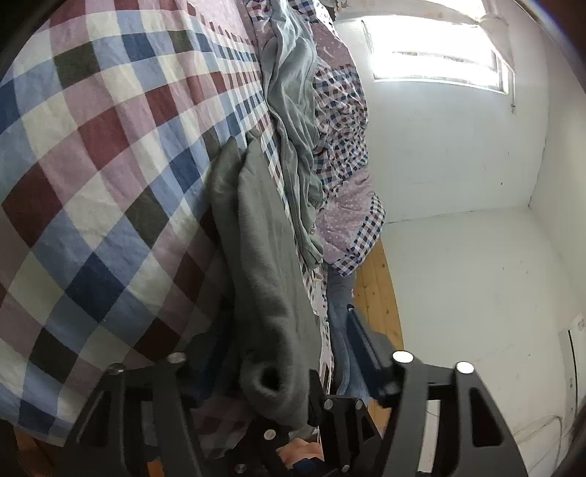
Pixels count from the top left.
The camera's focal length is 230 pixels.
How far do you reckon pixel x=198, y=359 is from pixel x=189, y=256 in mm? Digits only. 78
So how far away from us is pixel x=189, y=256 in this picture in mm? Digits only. 136
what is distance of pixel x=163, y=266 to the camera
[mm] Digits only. 112
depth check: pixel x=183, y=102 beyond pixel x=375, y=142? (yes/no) no
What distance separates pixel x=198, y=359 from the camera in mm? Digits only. 75
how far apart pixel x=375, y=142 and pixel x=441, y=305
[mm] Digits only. 1154
